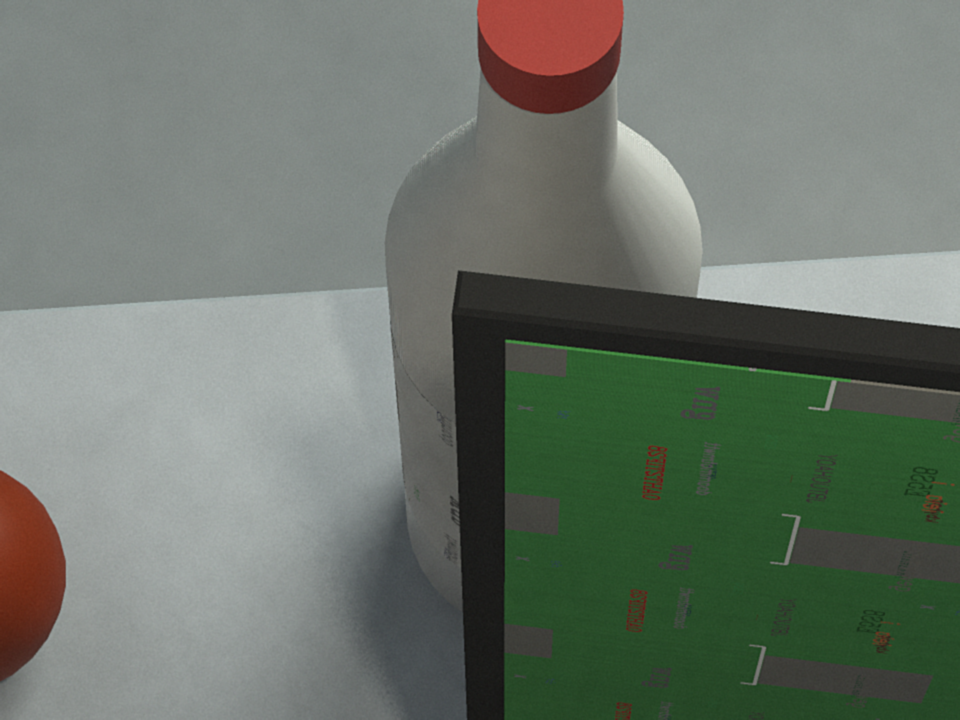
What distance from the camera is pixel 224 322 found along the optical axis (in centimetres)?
93.0

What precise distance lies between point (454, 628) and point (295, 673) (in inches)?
1.88

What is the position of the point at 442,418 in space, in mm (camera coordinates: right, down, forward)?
(-9, 14, 759)

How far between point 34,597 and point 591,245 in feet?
0.76

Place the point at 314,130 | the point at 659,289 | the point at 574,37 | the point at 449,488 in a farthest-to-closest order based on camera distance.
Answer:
the point at 314,130
the point at 449,488
the point at 659,289
the point at 574,37

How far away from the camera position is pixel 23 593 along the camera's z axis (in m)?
0.84

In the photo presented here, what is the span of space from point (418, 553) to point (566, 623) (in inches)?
9.72

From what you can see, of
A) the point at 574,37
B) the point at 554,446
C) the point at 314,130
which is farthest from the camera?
the point at 314,130

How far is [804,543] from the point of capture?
583mm

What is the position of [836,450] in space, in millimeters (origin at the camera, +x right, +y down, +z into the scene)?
(62, 16, 537)

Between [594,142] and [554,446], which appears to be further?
[594,142]

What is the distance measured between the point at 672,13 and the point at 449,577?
3.865ft

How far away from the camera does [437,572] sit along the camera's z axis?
880mm

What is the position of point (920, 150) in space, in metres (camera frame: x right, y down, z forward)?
(0.282, -0.134, 1.968)

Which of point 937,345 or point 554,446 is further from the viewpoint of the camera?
point 554,446

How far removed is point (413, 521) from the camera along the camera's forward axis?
87.2cm

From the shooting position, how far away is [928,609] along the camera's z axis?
60.9 cm

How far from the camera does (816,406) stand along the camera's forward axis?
52.0 cm

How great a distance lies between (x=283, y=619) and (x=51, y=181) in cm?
110.8

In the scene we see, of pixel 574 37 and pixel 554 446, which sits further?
pixel 574 37

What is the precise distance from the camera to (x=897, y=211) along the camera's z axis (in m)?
1.95

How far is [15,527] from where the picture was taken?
0.84 m

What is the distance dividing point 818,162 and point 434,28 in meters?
0.27
